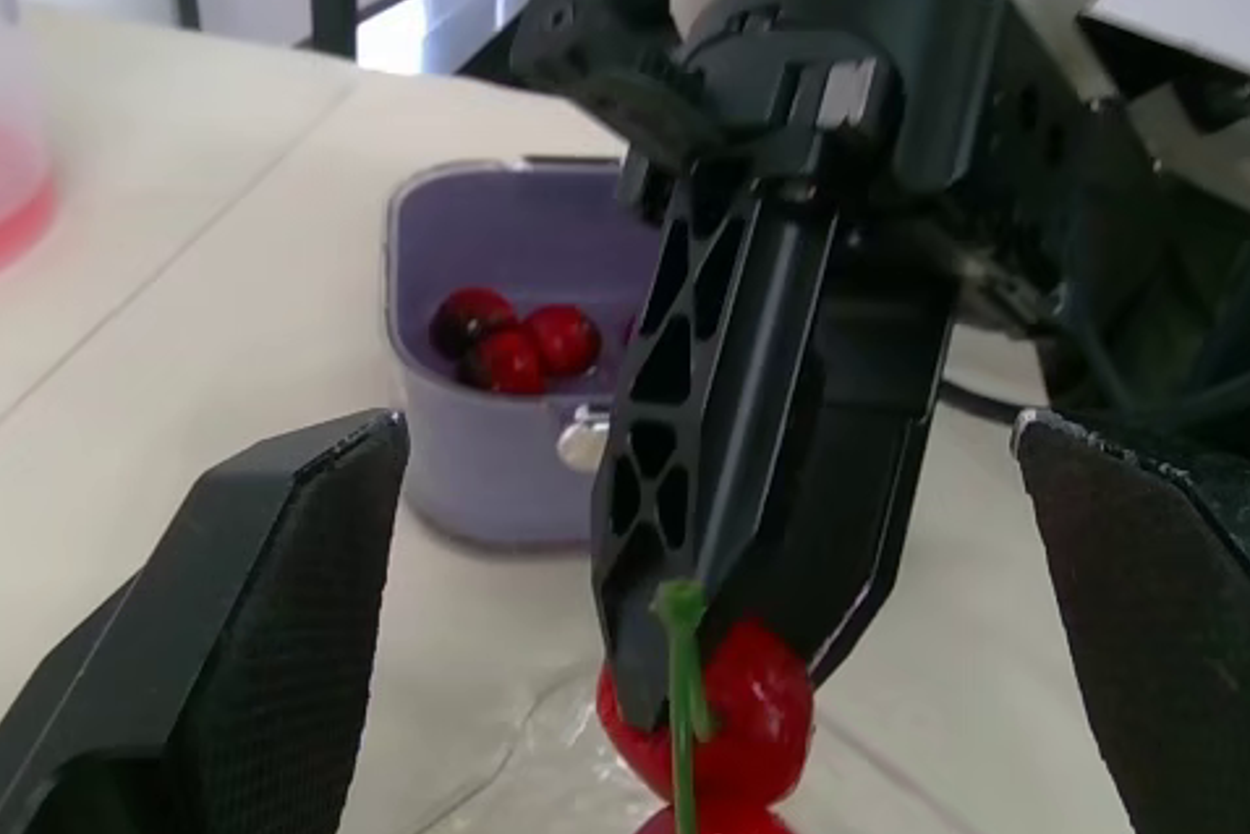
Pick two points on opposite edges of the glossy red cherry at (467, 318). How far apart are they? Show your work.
Physical size ≈ 3.0 cm
Edges: (432, 341), (500, 298)
Size in pixels = √((500 − 432)² + (341 − 298)²) = 80 px
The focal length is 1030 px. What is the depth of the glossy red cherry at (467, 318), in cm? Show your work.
Distance from the camera = focal length × physical size ÷ size in pixels = 1030 × 3.0 ÷ 80 = 38.6 cm
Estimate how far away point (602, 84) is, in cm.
11.9
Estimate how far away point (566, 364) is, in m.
0.376
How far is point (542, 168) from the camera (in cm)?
39.1
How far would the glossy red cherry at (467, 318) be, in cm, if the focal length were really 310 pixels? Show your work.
Distance from the camera = focal length × physical size ÷ size in pixels = 310 × 3.0 ÷ 80 = 11.6 cm
